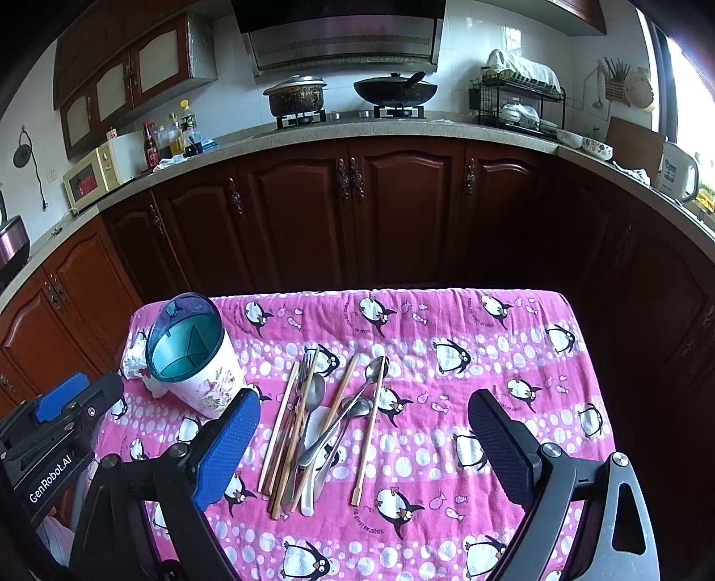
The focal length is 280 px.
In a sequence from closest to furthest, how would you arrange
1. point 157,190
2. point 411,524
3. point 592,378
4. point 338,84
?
point 411,524 → point 592,378 → point 157,190 → point 338,84

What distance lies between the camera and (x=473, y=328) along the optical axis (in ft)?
1.304

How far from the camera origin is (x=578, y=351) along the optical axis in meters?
0.338

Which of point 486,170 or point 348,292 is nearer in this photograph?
point 348,292

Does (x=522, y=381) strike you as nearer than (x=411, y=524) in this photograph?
No

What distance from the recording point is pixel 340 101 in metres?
1.061

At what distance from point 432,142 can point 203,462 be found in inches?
38.55

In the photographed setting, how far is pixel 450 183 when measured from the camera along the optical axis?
86.2 centimetres

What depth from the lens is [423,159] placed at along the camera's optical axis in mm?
806

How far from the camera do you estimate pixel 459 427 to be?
1.020ft

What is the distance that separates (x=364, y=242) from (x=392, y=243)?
0.353 ft

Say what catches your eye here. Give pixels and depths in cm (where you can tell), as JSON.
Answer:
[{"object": "window", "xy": [690, 85]}, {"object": "pink cloth", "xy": [447, 357], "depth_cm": 38.7}]

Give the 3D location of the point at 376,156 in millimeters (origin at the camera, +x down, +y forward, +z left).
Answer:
(-535, 801, -52)

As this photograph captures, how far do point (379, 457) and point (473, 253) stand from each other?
986 mm

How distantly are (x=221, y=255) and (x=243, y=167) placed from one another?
1.318ft

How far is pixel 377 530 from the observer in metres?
0.228

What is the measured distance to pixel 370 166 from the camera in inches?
32.51

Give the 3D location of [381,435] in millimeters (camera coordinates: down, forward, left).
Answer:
(145, 318, -26)
